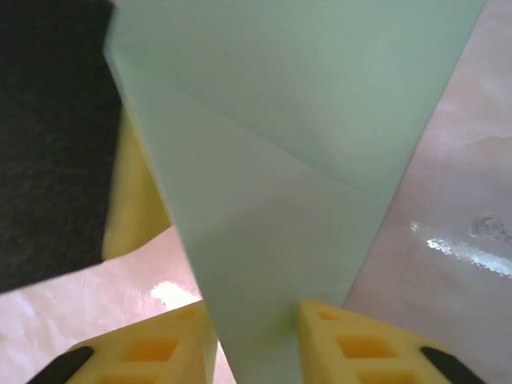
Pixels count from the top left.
- hmm, the green paper seen at (326, 114)... left of my hand or right?
- right
- Vertical offset of the green paper seen at (326, 114) w.r.t. gripper axis, end-effector frame.
- up: 0.051 metres
- how far do I still have to push forward to be even with the green paper seen at (326, 114)
- 0.037 metres
